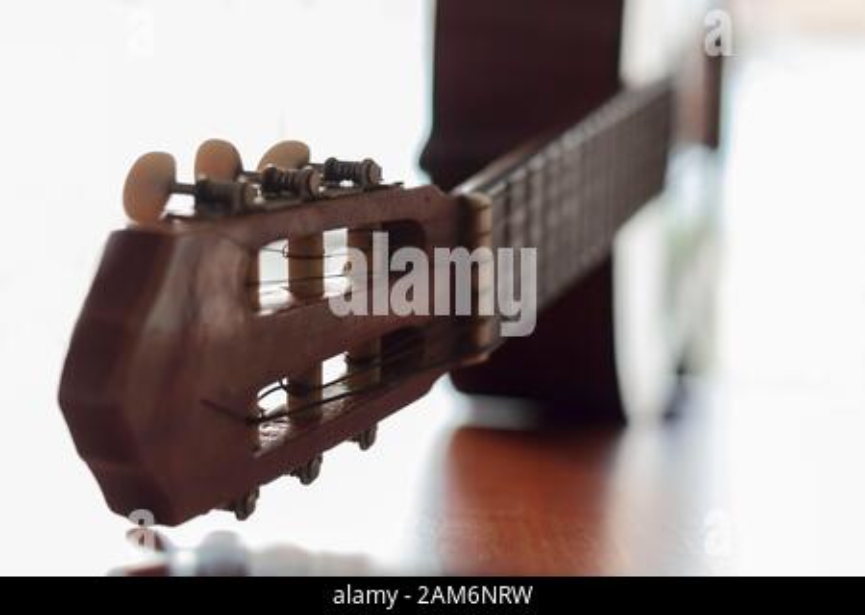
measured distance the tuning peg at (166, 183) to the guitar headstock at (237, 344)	5.0 cm
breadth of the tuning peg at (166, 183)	1.8 cm
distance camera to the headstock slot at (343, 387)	62.2 cm
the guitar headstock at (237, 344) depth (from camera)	54.9 cm
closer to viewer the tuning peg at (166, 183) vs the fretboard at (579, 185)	the tuning peg
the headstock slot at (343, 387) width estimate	1.8 cm
